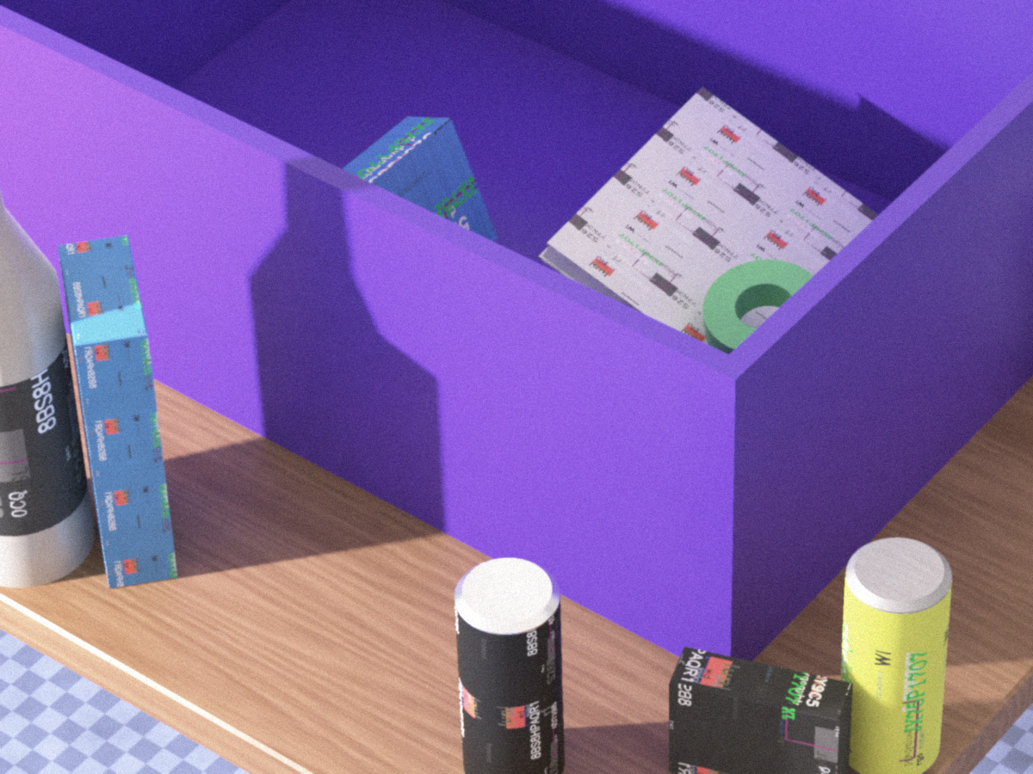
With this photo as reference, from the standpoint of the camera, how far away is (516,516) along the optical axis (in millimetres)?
2042

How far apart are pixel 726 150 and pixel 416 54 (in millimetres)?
316

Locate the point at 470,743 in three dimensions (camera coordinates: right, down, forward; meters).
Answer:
(-0.024, 0.184, 1.927)

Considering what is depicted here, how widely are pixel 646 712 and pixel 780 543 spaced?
0.377ft

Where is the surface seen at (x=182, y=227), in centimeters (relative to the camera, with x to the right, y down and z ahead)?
(-18.7, -8.9, 208.9)

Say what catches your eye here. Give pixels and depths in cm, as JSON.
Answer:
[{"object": "can", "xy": [510, 668], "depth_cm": 187.3}]

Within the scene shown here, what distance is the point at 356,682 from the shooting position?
2012 millimetres

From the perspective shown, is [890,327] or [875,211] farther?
[875,211]

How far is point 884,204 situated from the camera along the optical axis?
7.524 ft

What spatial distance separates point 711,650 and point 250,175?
0.356 m

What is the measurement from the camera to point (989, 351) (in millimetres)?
2110

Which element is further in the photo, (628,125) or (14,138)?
(628,125)

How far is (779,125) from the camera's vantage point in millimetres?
2321

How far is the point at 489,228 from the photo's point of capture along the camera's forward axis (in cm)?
225.1

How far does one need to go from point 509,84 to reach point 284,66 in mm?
147

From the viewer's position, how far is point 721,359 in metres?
1.868

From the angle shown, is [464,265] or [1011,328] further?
[1011,328]

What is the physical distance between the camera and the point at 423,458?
81.38 inches
